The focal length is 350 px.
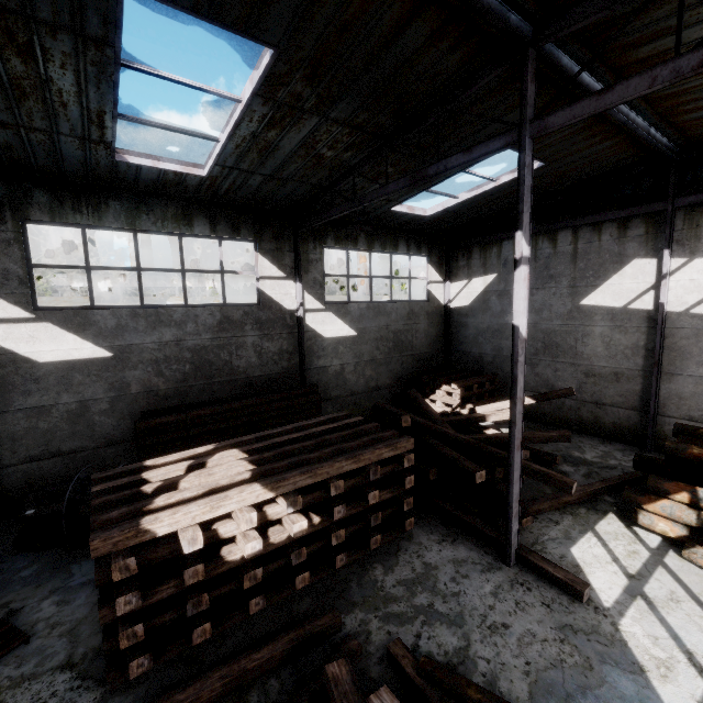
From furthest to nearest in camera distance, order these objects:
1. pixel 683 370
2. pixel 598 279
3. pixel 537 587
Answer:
1. pixel 598 279
2. pixel 683 370
3. pixel 537 587

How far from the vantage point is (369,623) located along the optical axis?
5281 mm

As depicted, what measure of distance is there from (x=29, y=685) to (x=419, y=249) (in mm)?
15666

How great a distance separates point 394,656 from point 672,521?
6.15 m

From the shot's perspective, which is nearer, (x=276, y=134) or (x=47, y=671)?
(x=47, y=671)

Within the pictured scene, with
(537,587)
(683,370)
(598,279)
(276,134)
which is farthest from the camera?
(598,279)

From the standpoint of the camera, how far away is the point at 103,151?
24.2 feet

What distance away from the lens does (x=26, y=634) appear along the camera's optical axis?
514cm

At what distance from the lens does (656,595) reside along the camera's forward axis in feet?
18.5

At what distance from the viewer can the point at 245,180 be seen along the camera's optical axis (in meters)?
9.28

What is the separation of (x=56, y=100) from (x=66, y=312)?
4.75 m

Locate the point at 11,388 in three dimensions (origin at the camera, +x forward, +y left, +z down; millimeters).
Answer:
(8188, 7919, 857)

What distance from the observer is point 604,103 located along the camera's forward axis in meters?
4.59

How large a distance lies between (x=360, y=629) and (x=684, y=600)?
513 centimetres

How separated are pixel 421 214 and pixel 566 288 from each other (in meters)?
5.81

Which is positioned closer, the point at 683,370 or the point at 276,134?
the point at 276,134

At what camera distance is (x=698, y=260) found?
9.68 metres

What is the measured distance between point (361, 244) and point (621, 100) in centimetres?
970

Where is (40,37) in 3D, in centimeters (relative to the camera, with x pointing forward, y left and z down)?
(469, 415, -418)

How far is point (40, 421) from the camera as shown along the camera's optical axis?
28.0 ft

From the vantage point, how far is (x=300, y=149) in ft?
26.3

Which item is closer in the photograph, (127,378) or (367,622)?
(367,622)

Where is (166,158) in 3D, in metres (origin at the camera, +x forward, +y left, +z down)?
(8.22, 4.33, -4.51)
